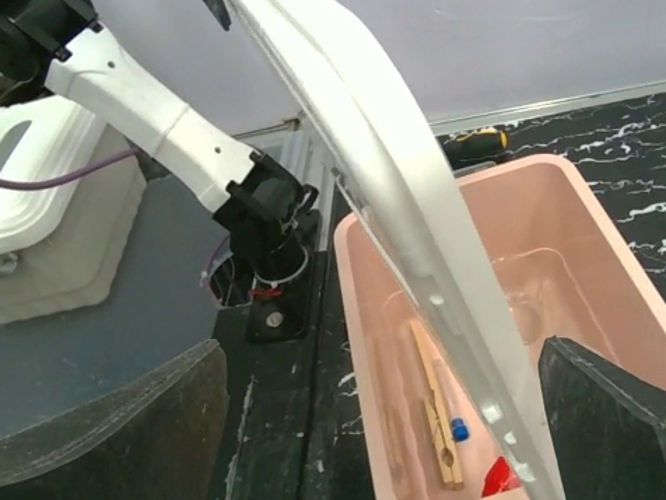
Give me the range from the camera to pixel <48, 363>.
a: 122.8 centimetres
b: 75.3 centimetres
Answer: b
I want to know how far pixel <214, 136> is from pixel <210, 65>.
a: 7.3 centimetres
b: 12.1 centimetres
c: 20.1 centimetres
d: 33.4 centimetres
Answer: d
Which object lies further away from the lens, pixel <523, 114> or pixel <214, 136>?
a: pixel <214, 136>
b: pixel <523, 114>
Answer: b
